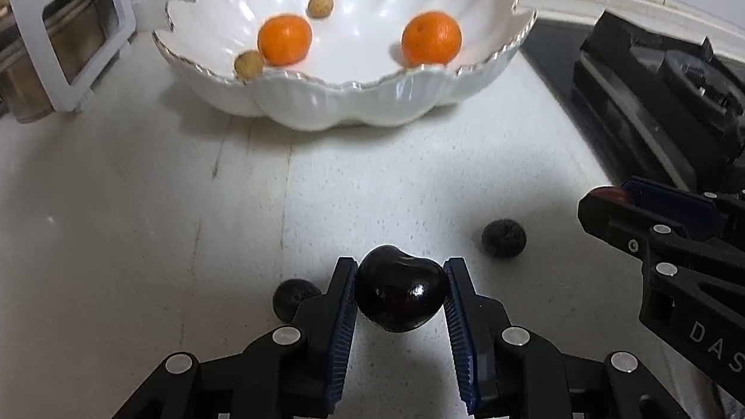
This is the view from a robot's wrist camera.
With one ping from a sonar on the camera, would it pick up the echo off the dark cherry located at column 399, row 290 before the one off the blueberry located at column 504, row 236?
yes
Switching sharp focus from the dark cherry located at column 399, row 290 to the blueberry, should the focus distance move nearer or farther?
farther
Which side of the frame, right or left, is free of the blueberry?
left
